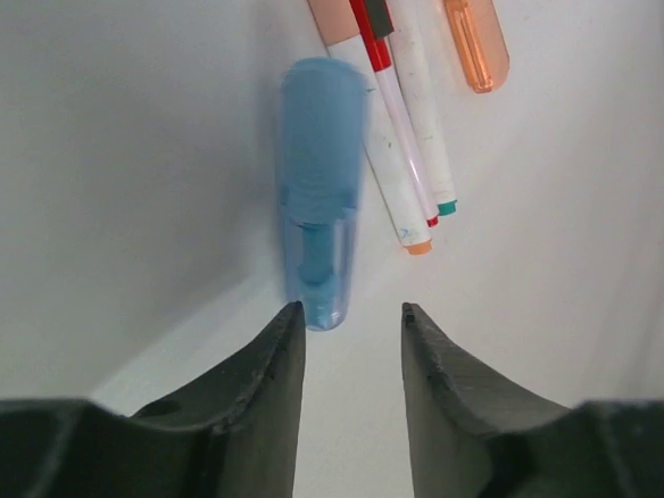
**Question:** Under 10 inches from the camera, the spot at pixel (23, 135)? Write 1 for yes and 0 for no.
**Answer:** 1

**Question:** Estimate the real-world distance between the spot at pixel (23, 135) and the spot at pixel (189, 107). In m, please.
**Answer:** 0.042

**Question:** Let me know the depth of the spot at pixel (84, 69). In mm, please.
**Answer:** 122

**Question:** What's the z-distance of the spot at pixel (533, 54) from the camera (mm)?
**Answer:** 285

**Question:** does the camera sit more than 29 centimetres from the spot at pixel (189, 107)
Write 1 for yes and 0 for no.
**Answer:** 0

